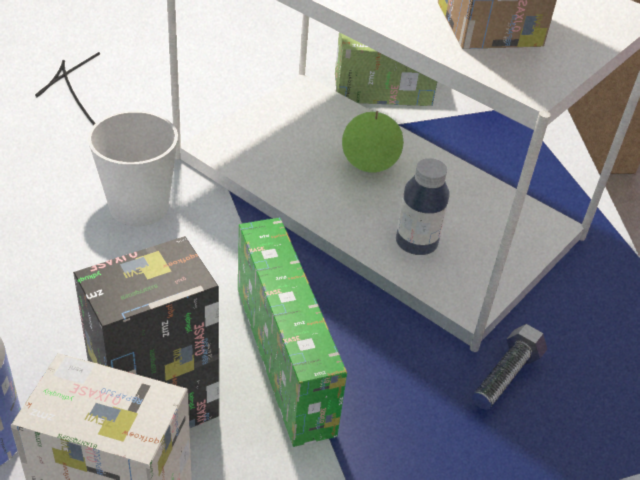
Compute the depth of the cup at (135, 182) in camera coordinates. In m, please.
0.894

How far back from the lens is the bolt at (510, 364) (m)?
0.817

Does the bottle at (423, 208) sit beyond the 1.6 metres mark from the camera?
no

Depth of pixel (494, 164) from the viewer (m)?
1.069

